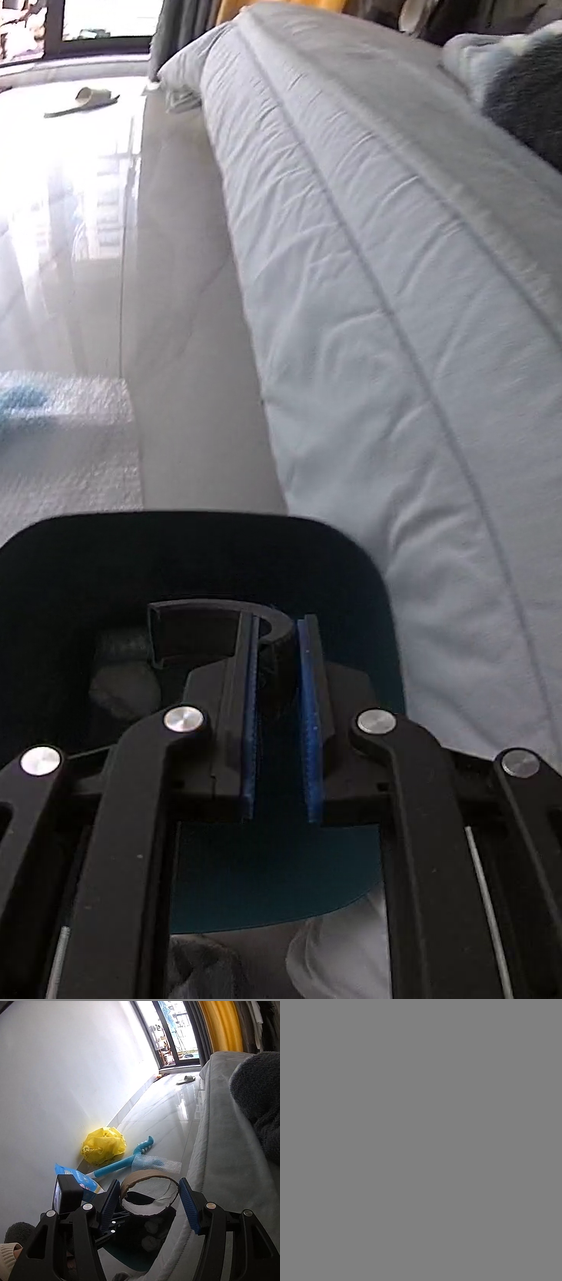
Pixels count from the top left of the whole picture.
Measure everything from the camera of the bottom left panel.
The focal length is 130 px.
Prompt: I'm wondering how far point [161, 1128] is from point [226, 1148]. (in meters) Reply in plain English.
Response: The actual distance between point [226, 1148] and point [161, 1128] is close to 0.825 meters.

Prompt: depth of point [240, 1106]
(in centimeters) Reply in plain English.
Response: The distance between the lens and point [240, 1106] is 22.3 centimeters.

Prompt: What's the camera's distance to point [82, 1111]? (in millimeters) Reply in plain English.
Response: From the viewpoint of this photo, point [82, 1111] is 966 millimeters away.

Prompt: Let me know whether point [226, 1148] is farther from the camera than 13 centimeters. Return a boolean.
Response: true

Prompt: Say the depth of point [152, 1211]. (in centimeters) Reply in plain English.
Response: Point [152, 1211] sits 11.9 centimeters from the camera.

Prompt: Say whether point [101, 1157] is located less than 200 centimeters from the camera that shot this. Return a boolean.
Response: true

